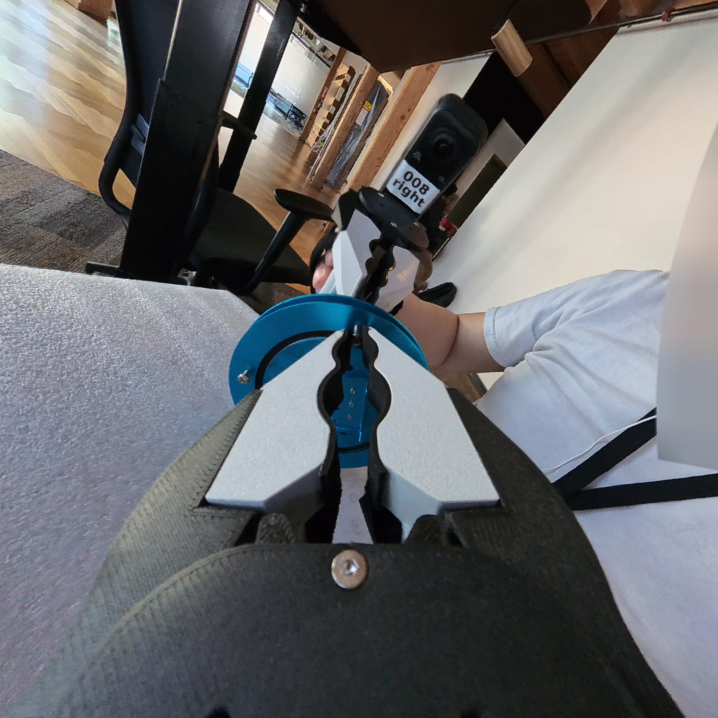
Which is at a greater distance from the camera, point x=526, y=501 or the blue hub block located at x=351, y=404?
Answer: Probably the blue hub block located at x=351, y=404.
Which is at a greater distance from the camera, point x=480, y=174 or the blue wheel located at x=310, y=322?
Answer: Probably point x=480, y=174.
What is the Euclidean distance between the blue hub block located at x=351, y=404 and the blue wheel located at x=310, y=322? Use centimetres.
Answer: They're about 5.3 centimetres apart.
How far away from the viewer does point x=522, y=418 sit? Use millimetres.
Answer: Point x=522, y=418 sits about 334 millimetres away.
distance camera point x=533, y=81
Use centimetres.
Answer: It's about 438.5 centimetres away.
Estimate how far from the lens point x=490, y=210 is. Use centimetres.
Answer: 336.6 centimetres, roughly.
